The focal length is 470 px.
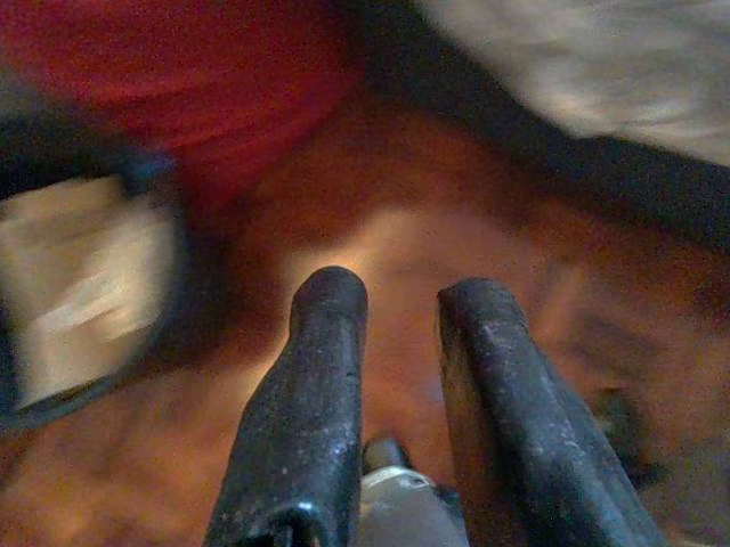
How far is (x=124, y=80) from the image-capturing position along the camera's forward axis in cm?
46.3

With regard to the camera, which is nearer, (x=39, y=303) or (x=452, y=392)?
(x=452, y=392)

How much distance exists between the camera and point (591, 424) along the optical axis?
0.061 meters

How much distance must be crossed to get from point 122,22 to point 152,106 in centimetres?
9.5

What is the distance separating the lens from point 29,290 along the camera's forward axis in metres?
0.467

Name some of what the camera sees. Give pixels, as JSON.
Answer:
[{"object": "wooden floor", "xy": [434, 228]}]

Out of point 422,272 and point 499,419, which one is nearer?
point 499,419

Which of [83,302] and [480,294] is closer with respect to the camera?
[480,294]

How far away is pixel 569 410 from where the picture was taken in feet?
0.197

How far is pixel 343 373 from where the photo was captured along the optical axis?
0.069 meters

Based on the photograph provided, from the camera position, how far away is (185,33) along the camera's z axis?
431 millimetres

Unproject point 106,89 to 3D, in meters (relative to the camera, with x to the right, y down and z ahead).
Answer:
(-0.268, -0.190, 0.467)

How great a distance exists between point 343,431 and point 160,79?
1.666ft

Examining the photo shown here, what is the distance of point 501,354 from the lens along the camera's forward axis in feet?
0.226

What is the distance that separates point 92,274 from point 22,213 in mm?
95

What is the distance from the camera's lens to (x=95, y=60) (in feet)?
1.441

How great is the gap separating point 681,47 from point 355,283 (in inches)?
19.12

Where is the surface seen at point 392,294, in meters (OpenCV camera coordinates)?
(0.036, 0.030, 0.676)
